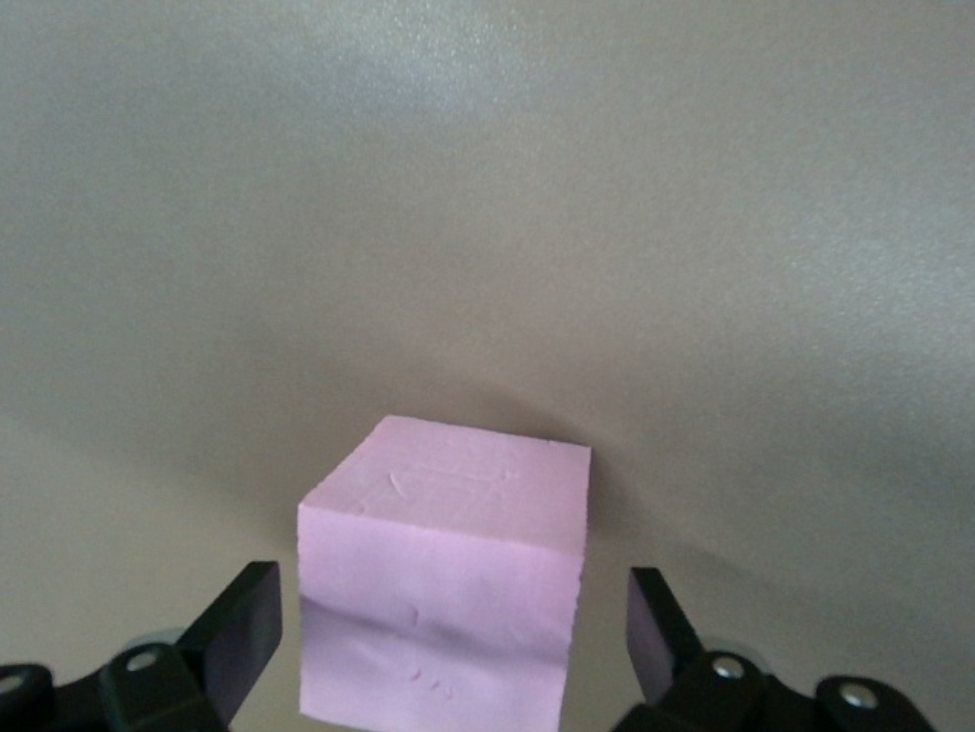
- How far apart are the fingertips and the pale pink block at <447, 587>?
(A) 1.0 in (B) 4.4 in (C) 1.6 in (D) 2.6 in
- C
